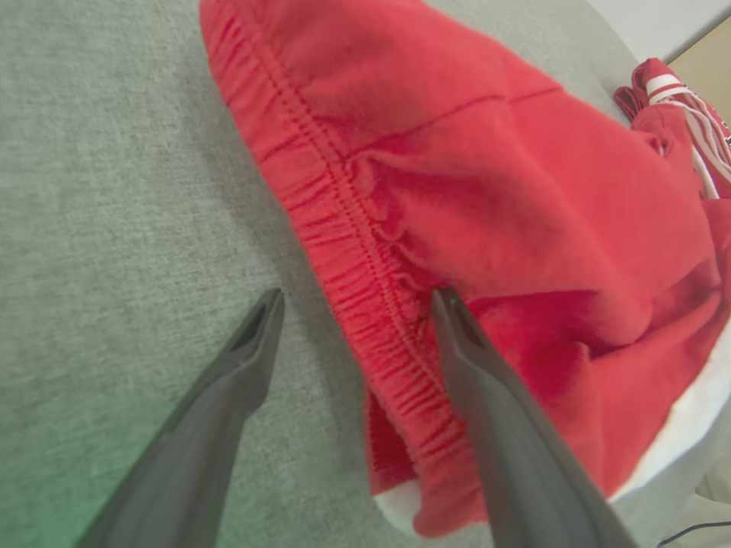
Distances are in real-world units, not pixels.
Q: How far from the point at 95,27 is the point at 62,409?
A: Approx. 116 millimeters
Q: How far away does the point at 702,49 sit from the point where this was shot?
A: Approx. 1016 millimeters
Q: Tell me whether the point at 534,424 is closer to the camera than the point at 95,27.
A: Yes
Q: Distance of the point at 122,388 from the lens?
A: Approx. 83 millimeters
